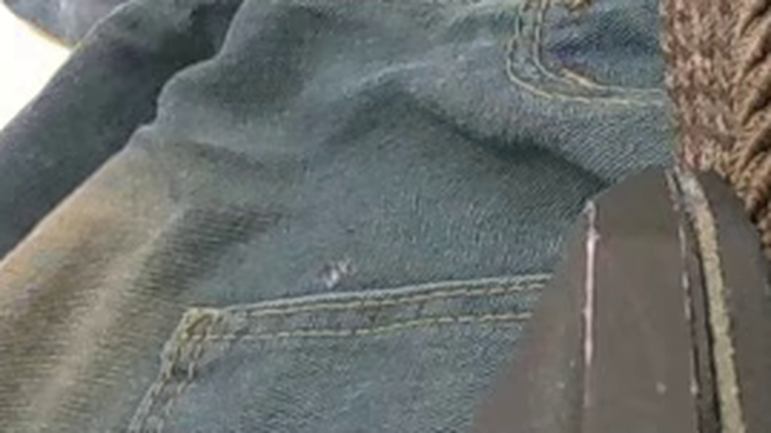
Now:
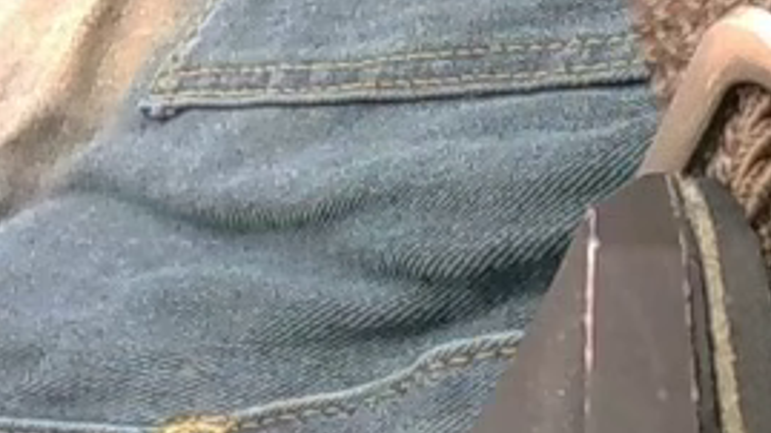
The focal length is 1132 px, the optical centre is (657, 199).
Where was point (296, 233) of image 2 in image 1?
out of view
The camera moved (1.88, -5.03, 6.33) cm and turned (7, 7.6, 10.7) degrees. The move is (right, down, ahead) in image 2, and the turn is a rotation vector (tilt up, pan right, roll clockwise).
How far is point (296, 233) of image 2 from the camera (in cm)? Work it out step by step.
Match in image 1: out of view, so can't triangulate
Depth ≈ 21.6 cm
